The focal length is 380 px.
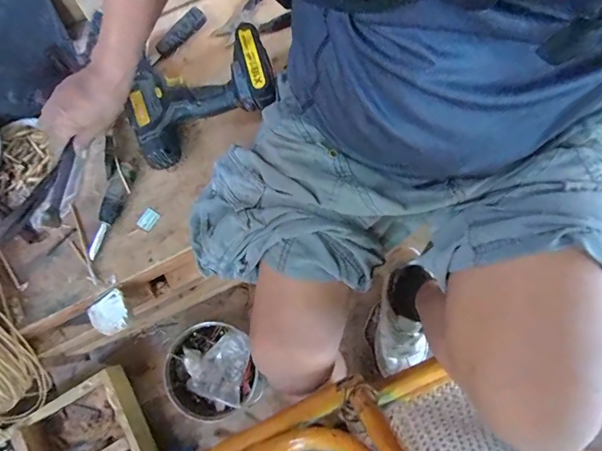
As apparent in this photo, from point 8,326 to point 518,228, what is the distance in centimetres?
59.8

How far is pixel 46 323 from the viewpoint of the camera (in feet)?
1.679

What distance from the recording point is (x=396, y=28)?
0.251 metres

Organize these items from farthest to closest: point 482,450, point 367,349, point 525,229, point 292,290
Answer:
1. point 367,349
2. point 482,450
3. point 292,290
4. point 525,229

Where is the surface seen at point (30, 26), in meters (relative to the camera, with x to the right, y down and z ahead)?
(-0.381, -0.280, 0.519)

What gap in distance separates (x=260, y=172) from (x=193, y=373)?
1.472 ft

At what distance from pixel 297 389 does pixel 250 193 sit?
0.240 meters

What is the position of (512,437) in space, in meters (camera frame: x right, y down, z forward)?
(0.165, 0.166, 0.308)

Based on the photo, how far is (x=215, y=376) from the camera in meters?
0.690

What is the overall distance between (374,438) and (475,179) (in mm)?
271

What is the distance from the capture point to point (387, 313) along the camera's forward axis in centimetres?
68.4

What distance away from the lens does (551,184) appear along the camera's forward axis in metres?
0.341

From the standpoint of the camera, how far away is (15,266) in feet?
1.630

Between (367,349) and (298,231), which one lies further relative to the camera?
(367,349)

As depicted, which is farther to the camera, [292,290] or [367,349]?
[367,349]

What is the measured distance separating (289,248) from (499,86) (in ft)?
0.790

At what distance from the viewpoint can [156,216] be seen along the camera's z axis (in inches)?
20.46

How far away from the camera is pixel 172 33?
0.566 metres

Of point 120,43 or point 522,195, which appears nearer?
point 522,195

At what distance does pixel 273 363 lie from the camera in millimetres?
428

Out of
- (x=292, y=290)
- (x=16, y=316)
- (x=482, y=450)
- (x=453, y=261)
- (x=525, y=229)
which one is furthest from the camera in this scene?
(x=482, y=450)

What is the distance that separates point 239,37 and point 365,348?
584mm

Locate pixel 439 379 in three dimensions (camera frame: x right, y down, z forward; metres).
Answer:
(0.183, 0.205, 0.519)
